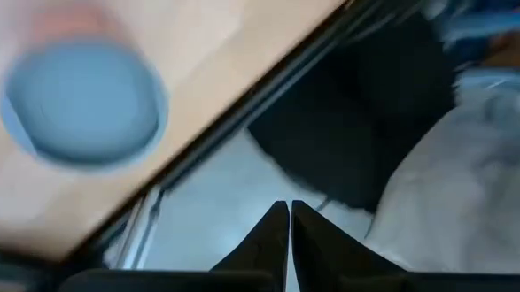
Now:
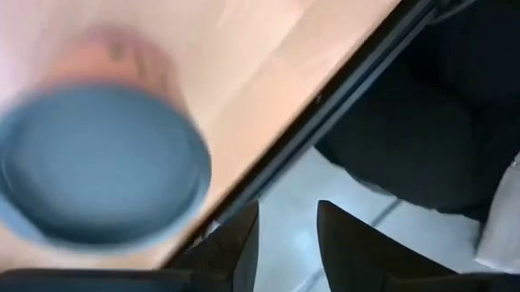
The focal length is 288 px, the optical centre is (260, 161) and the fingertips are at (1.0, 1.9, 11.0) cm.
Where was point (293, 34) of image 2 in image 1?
[236, 34]
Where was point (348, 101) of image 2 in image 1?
[277, 92]
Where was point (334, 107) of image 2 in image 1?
[266, 96]
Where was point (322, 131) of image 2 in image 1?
[254, 115]
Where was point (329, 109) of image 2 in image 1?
[261, 97]
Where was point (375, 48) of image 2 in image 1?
[301, 53]
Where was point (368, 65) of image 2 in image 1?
[293, 67]
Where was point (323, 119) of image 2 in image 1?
[256, 105]
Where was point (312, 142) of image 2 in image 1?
[245, 123]
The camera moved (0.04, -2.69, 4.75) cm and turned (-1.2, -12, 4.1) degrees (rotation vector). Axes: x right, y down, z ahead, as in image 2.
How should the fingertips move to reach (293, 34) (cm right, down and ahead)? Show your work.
Match in image 1: (236, 34)
Lens distortion: small
Without the rotation = (236, 34) rotated by (1.2, 12, -4.1) degrees = (287, 26)
Shift in y = 26 - 34 = -8 px, too small to triangulate
Depth ≈ 18.0 cm
Right of the camera = (x - centre x) * depth / focal length = (293 - 260) * 18.0 / 288 = 2.1 cm
Down from the camera = (y - centre y) * depth / focal length = (34 - 161) * 18.0 / 288 = -7.9 cm
From the fingertips = (right, down, depth) - fingertips = (2.1, -7.9, 18.0) - (1.0, 1.9, 11.0) = (1.1, -9.8, 7.0) cm
Is that point where the fingertips would close? no
